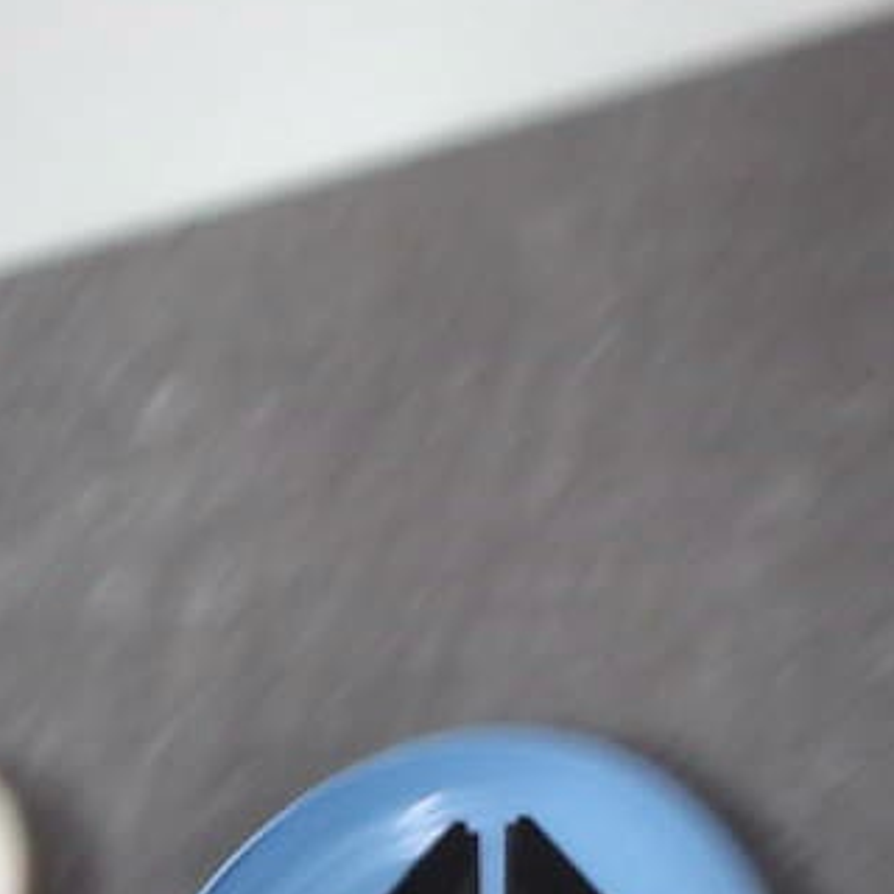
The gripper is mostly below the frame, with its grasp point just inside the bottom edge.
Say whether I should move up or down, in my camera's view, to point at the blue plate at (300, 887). down
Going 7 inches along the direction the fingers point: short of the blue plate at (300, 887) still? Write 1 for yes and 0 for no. 1
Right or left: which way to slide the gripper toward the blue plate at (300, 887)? left
